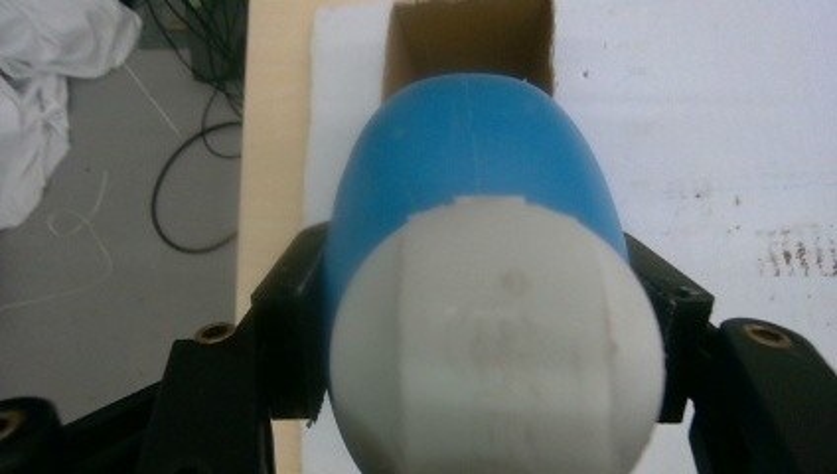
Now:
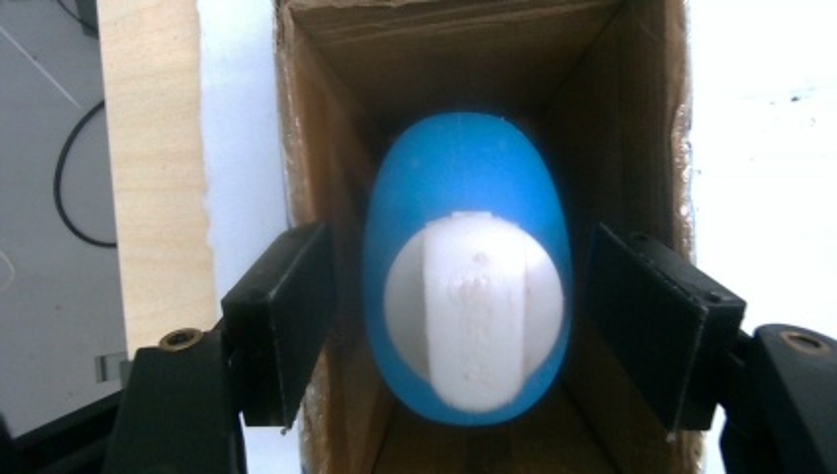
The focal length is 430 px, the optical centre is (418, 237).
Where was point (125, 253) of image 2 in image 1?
[245, 258]
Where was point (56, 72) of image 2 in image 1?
[166, 107]
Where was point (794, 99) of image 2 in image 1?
[698, 196]
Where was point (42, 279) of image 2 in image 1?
[132, 274]
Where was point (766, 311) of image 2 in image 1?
hidden
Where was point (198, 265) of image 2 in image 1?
hidden
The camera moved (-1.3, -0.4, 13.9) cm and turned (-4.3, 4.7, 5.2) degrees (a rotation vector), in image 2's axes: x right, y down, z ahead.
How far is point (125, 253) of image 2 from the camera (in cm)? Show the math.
Match in image 1: (245, 258)
Lens distortion: small
With the camera's turn undone = (245, 258) rotated by (4.3, -4.7, -5.2) degrees = (204, 244)
Disparity in x = 204 - 125 = 79 px
Pixels from centre = 204 - 418 = -214 px
Depth = (focal length · move right - pixels from centre · move ahead) / disparity = (430 · (-1.3) - (-214) · 13.9) / 79 = (-559 - (-2974.6)) / 79 = 2415.6 / 79 = 30.6 cm
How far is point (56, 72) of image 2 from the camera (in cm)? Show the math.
Match in image 1: (166, 107)
Lens distortion: small
With the camera's turn undone = (166, 107) rotated by (4.3, -4.7, -5.2) degrees = (95, 90)
Disparity in x = 95 - 56 = 39 px
Pixels from centre = 95 - 418 = -323 px
Depth = (focal length · move right - pixels from centre · move ahead) / disparity = (430 · (-1.3) - (-323) · 13.9) / 39 = (-559 - (-4489.7)) / 39 = 3930.7 / 39 = 100.8 cm
